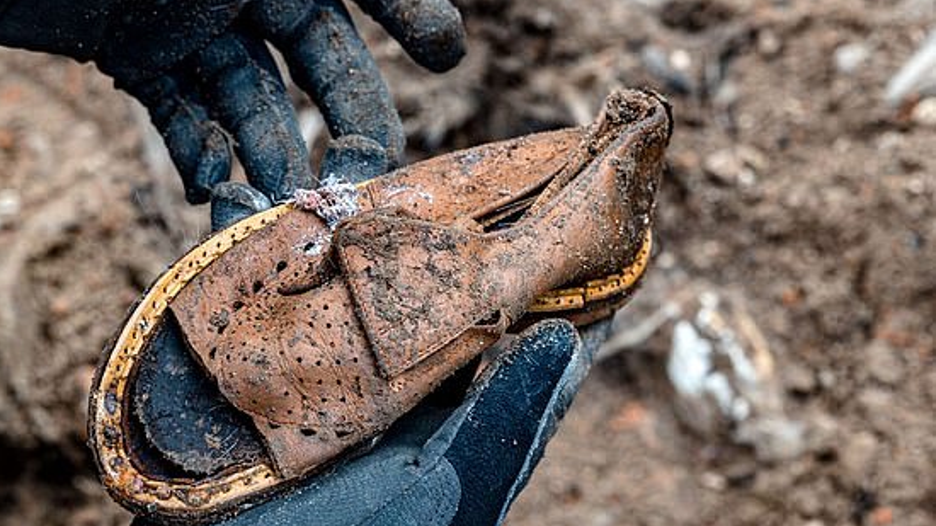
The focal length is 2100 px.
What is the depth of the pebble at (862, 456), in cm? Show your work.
Opposite edges: (864, 431), (850, 486)
Physical size ≈ 2.4 cm
Apparent size = √((864 − 850)² + (486 − 431)²) = 57 px
Depth = focal length × physical size / apparent size = 2100 × 2.4 / 57 = 88.4 cm
